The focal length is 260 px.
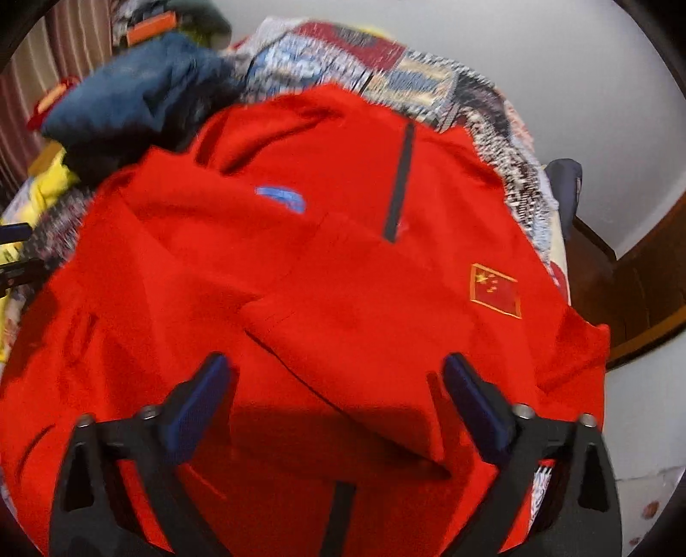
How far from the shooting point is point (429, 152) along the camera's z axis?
231 mm

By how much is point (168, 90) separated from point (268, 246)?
0.212 metres

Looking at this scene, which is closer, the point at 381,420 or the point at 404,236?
the point at 381,420

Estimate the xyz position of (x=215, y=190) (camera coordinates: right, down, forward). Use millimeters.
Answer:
(-96, -74, 188)

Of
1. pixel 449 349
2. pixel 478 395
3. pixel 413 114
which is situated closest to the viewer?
pixel 478 395

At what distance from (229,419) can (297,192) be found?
173 millimetres

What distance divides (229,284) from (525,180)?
0.485m

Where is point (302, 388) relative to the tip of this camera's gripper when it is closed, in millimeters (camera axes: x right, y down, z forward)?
(-18, 19, 3)

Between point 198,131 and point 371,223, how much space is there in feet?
0.739

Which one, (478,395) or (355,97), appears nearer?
(478,395)

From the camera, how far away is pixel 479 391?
0.076 meters

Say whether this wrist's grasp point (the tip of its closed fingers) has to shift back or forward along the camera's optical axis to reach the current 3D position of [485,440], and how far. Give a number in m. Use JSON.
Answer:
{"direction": "back", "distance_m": 0.066}

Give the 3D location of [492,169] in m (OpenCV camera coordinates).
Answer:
(0.185, -0.135, 0.249)

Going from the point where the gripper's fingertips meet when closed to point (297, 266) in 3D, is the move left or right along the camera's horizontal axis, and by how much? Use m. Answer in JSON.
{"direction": "left", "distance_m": 0.026}

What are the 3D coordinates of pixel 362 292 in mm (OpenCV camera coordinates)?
(18, 6, 172)

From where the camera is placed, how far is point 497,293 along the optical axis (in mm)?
201

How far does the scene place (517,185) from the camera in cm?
35.3

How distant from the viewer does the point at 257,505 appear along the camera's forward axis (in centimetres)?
9.2

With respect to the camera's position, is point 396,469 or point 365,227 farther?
point 365,227

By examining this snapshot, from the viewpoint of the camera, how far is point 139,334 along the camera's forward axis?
0.413 feet

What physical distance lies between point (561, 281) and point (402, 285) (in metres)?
0.356

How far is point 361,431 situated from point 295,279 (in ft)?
0.330

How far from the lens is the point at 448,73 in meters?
0.442

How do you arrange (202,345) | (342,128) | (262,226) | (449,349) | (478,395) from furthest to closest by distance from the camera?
1. (342,128)
2. (262,226)
3. (449,349)
4. (202,345)
5. (478,395)

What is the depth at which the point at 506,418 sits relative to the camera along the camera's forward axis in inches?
2.37

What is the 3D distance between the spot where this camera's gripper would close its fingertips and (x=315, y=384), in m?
0.020

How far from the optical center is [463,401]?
0.083m
